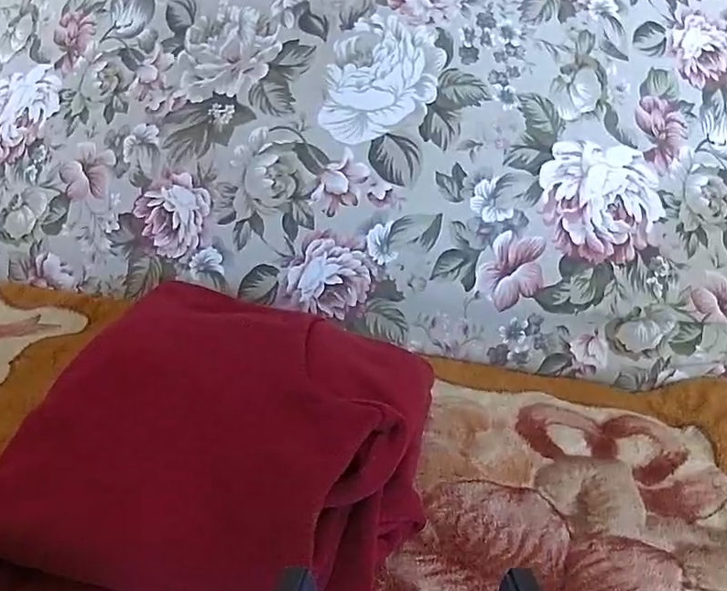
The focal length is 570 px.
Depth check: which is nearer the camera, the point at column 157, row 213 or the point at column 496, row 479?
The point at column 496, row 479 sits closer.

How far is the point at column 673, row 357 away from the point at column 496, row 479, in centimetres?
I'd say 26.2 centimeters.

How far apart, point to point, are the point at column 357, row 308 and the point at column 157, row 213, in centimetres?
~20.4 centimeters

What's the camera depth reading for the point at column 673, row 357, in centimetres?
The point at column 673, row 357 sits about 45.9 centimeters away.

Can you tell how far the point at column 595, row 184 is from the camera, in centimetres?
Roughly 48.1 centimeters.

